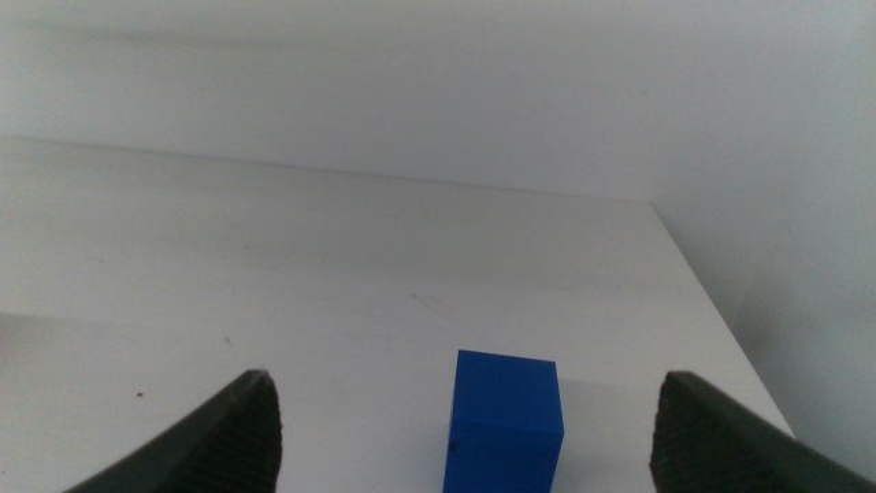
Up or down in the image to point at the blue cube?
A) down B) up
Answer: A
How far forward must the end effector still travel before its fingertips draw even with the blue cube?
A) 59 millimetres B) 124 millimetres C) 259 millimetres
Answer: B
Sideways adjustment for the blue cube?
A) left by 24 millimetres B) right by 24 millimetres
Answer: B
